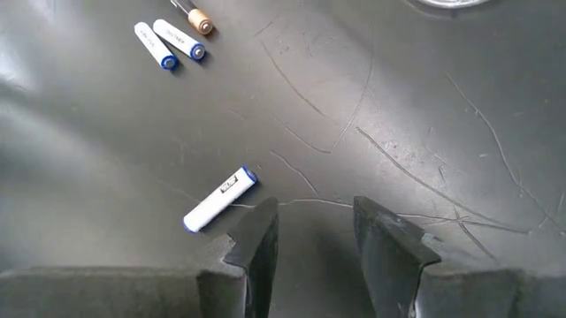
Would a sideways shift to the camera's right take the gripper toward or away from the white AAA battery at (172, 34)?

Away from.

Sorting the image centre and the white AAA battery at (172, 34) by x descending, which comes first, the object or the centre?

The centre.

